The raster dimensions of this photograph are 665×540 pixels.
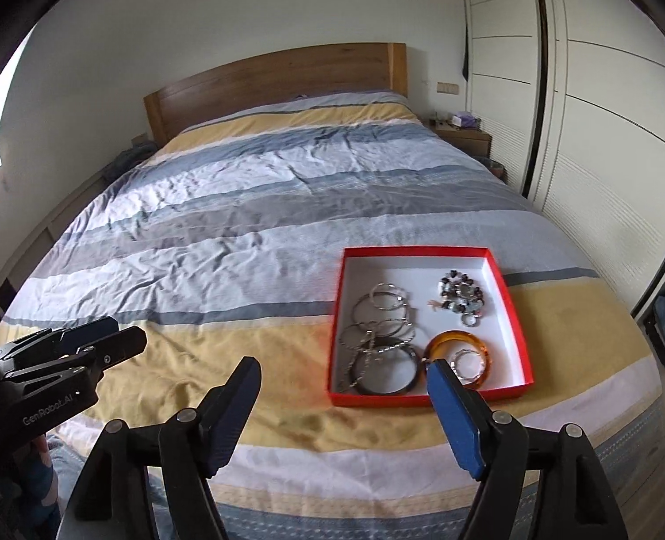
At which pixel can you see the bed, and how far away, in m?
[232,235], 0.499 m

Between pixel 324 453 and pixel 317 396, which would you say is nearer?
pixel 324 453

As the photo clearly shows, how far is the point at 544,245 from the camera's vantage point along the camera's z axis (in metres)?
0.385

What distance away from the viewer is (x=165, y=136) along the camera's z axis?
159.6 centimetres

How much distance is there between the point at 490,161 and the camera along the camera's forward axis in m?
1.435

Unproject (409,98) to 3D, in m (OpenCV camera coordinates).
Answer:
(0.524, -1.236, 1.614)

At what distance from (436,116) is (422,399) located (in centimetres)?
206.4

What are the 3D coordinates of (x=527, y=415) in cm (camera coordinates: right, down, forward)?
(19.5, 14.2, 19.2)

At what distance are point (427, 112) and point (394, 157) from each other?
1.334 metres

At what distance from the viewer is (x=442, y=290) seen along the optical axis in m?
0.333

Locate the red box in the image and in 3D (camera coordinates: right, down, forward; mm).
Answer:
(510, 307), at (204, 40, 264)

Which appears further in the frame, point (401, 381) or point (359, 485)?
point (401, 381)

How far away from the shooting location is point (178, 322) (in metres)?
0.350

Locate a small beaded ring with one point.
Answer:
(469, 365)

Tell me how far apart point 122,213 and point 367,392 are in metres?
0.988

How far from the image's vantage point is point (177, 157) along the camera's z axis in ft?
4.007

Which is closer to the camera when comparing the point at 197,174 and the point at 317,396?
the point at 317,396

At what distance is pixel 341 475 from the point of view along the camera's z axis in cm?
18.5

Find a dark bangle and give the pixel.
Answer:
[384,371]

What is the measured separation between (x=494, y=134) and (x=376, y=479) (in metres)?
1.895

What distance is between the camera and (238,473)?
0.613 feet
